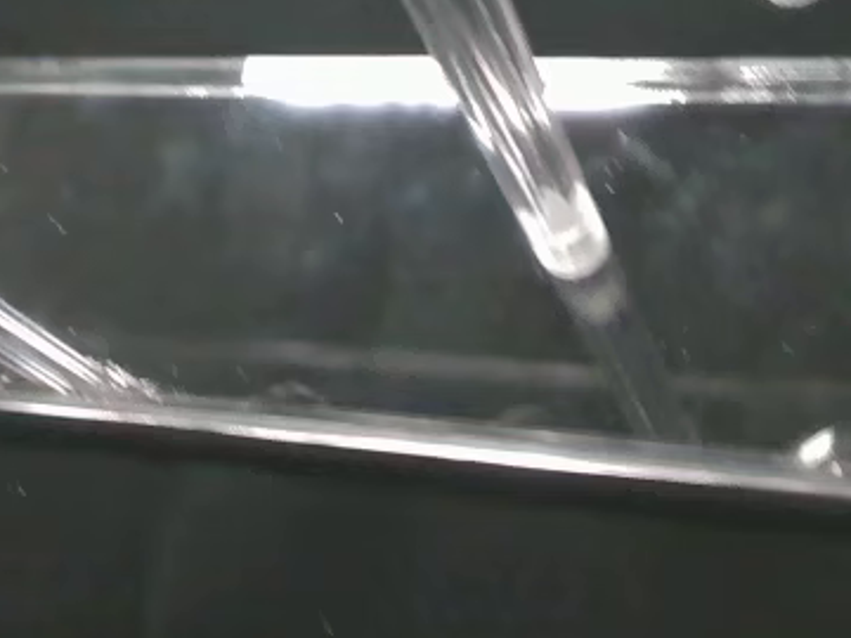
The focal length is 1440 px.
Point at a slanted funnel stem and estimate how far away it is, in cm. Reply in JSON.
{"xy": [497, 116], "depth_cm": 24.6}
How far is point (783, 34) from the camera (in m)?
0.32
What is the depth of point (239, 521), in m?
0.31
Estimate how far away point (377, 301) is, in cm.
32.0
